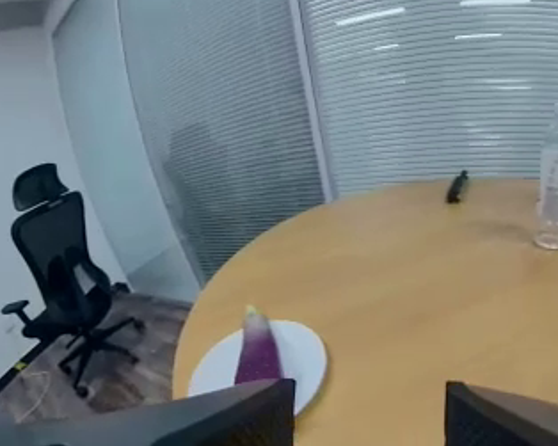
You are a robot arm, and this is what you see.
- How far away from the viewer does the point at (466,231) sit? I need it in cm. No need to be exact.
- It's roughly 42 centimetres from the lens.
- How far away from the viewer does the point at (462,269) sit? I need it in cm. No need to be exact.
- It's roughly 33 centimetres from the lens.
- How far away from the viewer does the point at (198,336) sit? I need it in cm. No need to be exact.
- It's roughly 38 centimetres from the lens.
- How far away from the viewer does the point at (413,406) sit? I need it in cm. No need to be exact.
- It's roughly 18 centimetres from the lens.
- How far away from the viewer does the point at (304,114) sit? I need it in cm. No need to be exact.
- It's roughly 105 centimetres from the lens.
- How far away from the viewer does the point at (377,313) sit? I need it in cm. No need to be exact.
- It's roughly 31 centimetres from the lens.
